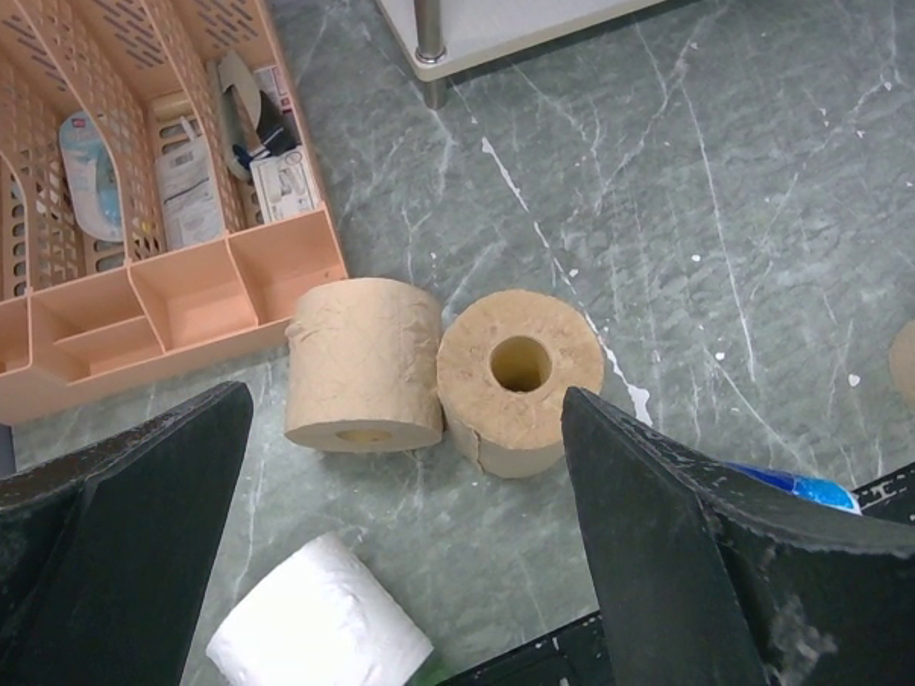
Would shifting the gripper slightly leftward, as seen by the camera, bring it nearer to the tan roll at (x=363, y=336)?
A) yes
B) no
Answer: A
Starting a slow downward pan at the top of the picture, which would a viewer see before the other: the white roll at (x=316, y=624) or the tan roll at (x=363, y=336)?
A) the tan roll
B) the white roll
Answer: A
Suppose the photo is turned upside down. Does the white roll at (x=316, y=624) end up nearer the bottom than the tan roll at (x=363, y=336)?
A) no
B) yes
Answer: A
